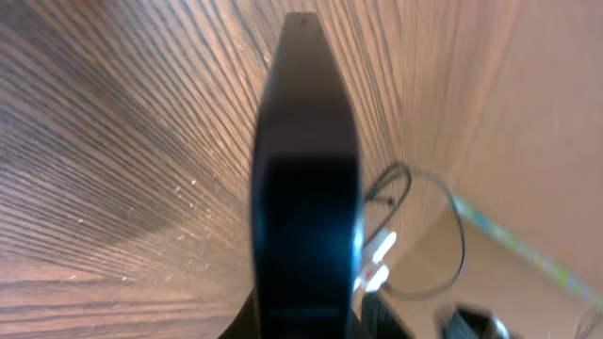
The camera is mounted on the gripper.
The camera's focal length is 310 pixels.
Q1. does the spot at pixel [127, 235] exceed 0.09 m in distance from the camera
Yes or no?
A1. Yes.

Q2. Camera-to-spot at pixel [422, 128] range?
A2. Approx. 0.421 m.

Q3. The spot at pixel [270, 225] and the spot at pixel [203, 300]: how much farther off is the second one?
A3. Approx. 0.239 m.

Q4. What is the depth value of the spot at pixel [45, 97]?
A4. Approx. 0.119 m.

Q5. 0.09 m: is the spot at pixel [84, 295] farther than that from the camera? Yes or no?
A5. Yes.

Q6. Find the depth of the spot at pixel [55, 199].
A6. Approx. 0.143 m.

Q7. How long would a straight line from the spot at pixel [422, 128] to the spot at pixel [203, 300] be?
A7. Approx. 0.343 m.

